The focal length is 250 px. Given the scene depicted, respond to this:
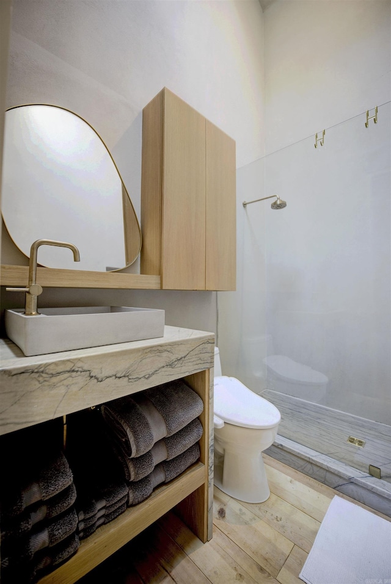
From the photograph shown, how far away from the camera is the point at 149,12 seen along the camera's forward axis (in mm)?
1307

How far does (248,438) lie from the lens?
109 centimetres

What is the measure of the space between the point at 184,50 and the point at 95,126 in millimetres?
899

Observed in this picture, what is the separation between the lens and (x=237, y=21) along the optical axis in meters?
1.95

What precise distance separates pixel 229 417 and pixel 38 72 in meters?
1.55

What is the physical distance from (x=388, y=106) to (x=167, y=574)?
2577mm

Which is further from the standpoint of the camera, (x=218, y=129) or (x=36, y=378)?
(x=218, y=129)

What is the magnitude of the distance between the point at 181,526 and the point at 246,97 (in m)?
2.73

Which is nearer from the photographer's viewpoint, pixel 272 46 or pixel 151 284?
pixel 151 284

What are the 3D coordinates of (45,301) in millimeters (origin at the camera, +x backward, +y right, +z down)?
(-941, -559, 34)

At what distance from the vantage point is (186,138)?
3.94ft

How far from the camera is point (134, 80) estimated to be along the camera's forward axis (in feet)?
4.04

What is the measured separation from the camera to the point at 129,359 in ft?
2.22

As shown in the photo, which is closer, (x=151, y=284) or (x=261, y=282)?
(x=151, y=284)

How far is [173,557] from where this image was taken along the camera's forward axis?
2.95 feet

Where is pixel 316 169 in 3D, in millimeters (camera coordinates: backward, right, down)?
(-1918, 921, -928)

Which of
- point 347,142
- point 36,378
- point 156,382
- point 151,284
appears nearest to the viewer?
point 36,378

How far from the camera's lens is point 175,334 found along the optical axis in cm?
92

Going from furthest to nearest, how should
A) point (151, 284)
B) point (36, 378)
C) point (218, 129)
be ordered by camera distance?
point (218, 129) > point (151, 284) > point (36, 378)

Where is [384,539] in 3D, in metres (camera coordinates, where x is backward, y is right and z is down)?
(-0.99, 0.74, 0.97)

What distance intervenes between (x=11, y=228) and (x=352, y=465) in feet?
6.15

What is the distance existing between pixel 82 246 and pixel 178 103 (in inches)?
31.5

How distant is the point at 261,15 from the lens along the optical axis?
226cm
